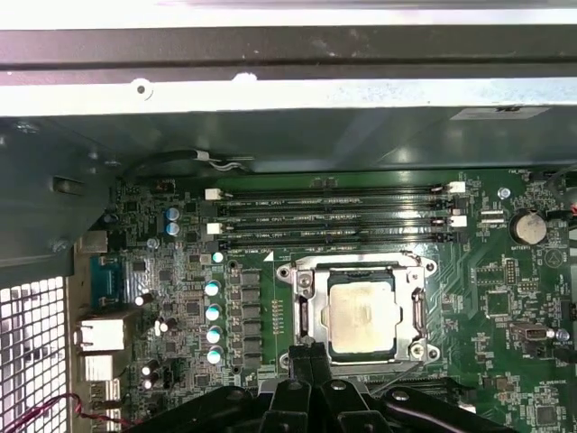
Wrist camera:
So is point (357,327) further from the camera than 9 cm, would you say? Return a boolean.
true
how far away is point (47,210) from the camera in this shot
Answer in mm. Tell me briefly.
From where the picture was taken, point (47,210) is about 138 mm away.
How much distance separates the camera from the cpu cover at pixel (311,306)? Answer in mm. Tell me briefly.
Looking through the camera, the cpu cover at pixel (311,306) is about 220 mm away.
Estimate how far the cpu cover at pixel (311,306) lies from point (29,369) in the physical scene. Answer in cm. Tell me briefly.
Taking depth into account, point (29,369) and the cpu cover at pixel (311,306) are 14.5 cm apart.
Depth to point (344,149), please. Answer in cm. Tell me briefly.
The camera is separated from point (344,149) by 17.2 cm.
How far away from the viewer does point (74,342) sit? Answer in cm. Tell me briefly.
The camera is separated from point (74,342) by 19.1 cm.
